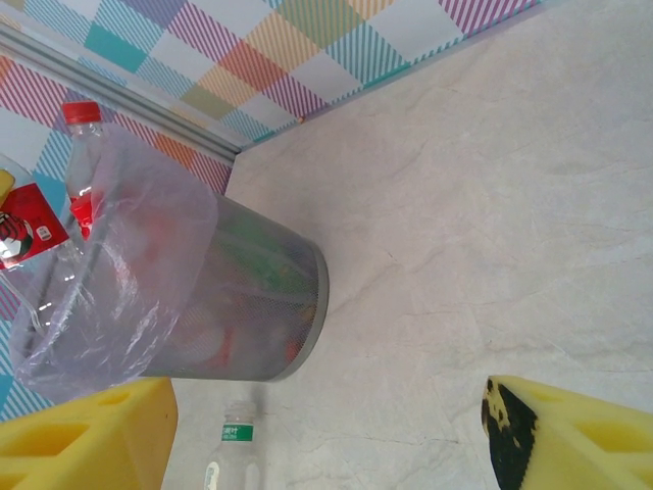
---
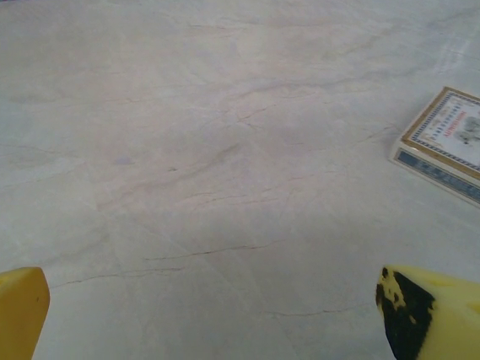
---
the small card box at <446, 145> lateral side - Right.
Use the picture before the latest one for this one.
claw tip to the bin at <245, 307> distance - 350 mm.
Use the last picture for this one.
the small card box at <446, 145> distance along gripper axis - 95 mm.
